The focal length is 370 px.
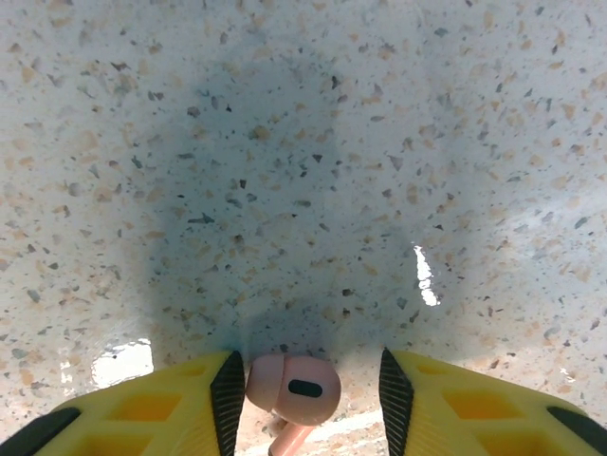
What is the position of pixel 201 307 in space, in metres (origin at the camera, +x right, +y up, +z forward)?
(-0.024, -0.018, 0.087)

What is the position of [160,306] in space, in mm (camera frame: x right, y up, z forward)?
(-33, -17, 86)

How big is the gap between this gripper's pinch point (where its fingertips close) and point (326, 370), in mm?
6

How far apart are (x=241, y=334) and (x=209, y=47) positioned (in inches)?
2.51

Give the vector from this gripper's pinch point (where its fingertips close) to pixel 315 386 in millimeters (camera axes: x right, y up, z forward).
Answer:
(1, -1, -7)

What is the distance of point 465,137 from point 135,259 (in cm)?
7.8

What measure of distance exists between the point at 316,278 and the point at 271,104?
40mm

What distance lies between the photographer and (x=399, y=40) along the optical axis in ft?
0.245

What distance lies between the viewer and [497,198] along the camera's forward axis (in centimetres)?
8.6

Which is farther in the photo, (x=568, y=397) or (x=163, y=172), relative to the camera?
(x=568, y=397)

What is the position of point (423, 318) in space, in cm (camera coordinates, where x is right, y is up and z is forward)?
(3.0, -2.2, 9.4)

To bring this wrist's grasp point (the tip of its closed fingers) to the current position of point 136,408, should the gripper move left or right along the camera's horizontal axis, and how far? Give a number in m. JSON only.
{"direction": "left", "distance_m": 0.033}

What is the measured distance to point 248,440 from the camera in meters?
0.099

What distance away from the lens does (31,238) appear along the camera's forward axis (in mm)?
79

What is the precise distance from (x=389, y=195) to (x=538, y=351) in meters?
0.062

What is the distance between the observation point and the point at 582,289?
96 millimetres

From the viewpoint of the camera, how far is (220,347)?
9.1 centimetres

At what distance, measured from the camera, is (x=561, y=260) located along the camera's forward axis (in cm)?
9.3

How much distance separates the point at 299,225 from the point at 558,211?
0.063 m

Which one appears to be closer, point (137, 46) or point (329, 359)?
point (137, 46)

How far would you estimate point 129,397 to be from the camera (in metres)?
0.069

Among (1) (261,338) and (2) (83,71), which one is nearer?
(2) (83,71)

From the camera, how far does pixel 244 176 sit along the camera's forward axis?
0.261 ft

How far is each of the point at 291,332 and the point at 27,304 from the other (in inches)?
2.39
